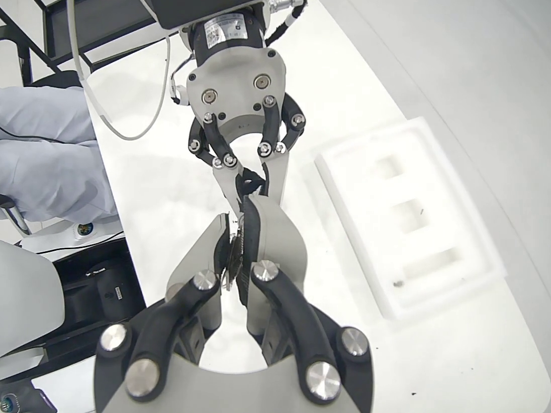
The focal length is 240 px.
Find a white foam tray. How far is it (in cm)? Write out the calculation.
Pixel: (404, 189)
Edge pixels: (372, 132), (448, 302)
Span in the image = √((448 − 372)² + (302 − 132)²) = 186 px
Physical span ≈ 30.6 cm
Distance = focal length × physical span / span in the image = 240 × 30.6 / 186 = 39.5 cm
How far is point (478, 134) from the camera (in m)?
1.038
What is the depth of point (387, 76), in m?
1.141
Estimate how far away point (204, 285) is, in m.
0.081
